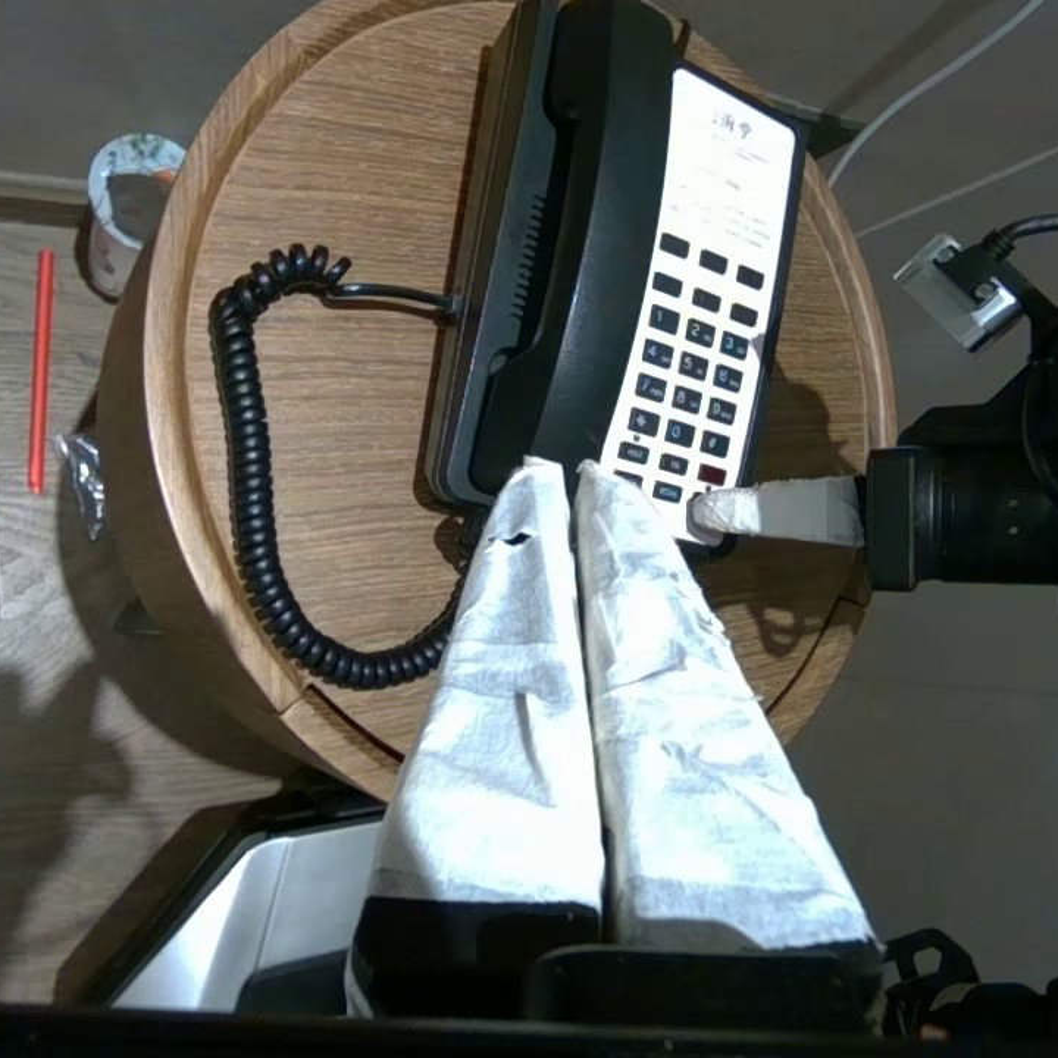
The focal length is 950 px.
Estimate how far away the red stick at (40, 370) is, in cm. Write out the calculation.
Actual size ≈ 23.6 cm
Edges: (34, 493), (47, 249)
Size in pixels = sqrt((47 - 34)^2 + (493 - 249)^2) = 244 px
Distance = focal length * actual size / size in pixels = 950 * 23.6 / 244 = 91.9 cm
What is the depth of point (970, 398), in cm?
96.3
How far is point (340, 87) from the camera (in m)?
0.410
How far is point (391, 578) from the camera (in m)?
0.407
